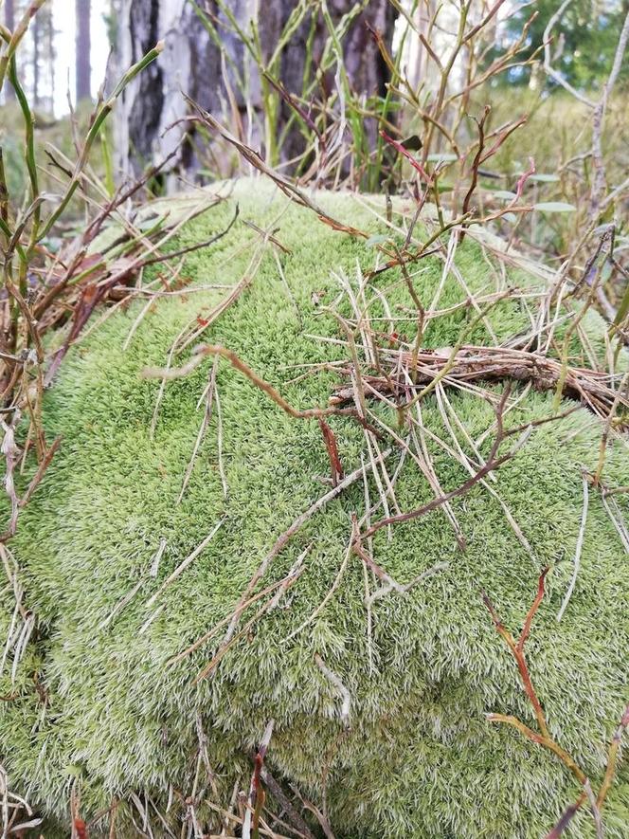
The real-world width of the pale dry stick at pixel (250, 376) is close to 3 mm.
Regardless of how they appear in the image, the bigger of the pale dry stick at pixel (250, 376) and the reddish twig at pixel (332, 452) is the pale dry stick.
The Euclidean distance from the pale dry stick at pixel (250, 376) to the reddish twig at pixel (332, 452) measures 107 mm.
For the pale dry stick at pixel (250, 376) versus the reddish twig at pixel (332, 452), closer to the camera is the pale dry stick.
